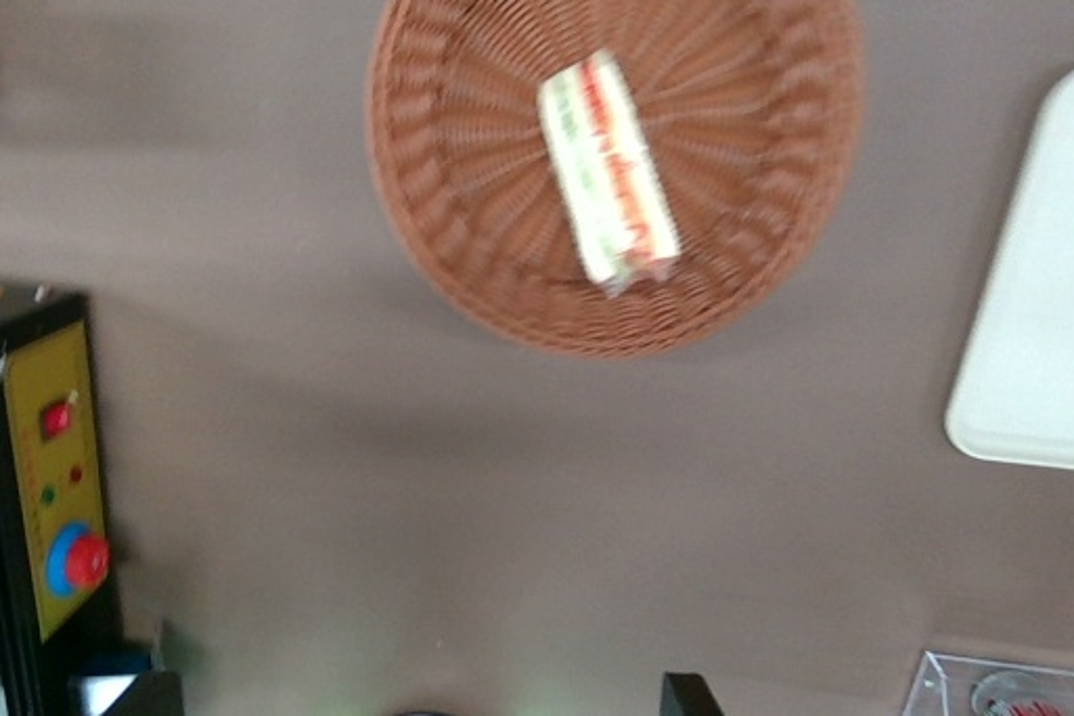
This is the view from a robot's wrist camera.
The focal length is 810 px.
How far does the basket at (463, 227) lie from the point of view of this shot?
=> Approximately 55.9 centimeters
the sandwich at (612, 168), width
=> Approximately 5.4 centimeters
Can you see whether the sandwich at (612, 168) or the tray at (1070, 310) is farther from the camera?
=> The tray
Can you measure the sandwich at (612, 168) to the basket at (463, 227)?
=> Approximately 12.9 centimeters
